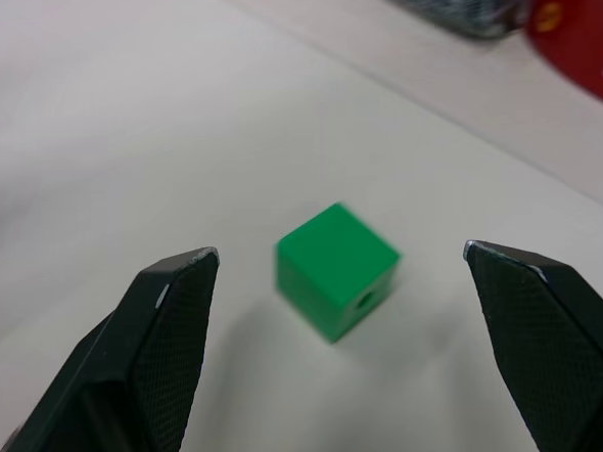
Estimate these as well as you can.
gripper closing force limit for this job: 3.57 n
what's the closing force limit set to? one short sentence the closing force limit is 3.57 n.
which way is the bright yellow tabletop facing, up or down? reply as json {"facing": "up", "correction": "the tabletop is white or pale grey, not bright yellow"}
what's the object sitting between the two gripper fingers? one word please cube
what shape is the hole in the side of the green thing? the hole looks round.
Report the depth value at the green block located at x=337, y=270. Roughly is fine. Approximately 126 mm.
